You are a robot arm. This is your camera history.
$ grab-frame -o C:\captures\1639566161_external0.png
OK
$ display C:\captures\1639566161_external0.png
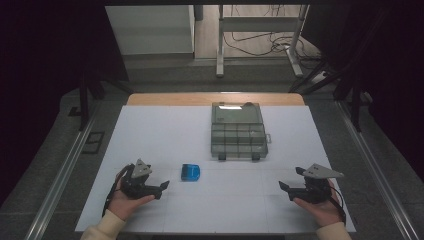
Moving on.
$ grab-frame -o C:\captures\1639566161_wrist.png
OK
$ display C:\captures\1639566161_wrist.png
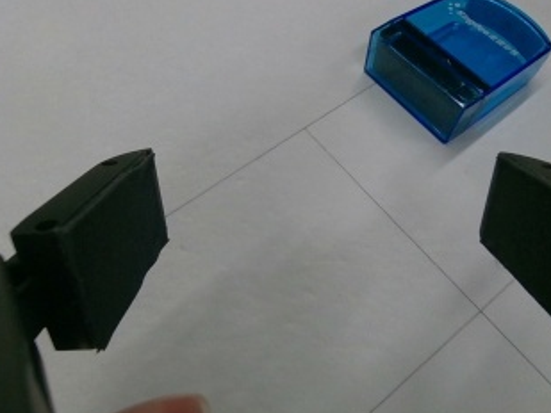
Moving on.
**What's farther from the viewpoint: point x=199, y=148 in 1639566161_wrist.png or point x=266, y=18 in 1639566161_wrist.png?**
Point x=266, y=18 in 1639566161_wrist.png sits farther back.

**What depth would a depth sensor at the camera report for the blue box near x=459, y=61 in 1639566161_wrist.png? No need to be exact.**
The blue box near x=459, y=61 in 1639566161_wrist.png sits about 6 in away.

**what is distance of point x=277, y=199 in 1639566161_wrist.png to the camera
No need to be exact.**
Roughly 6 in.

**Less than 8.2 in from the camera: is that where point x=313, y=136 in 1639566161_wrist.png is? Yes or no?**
yes

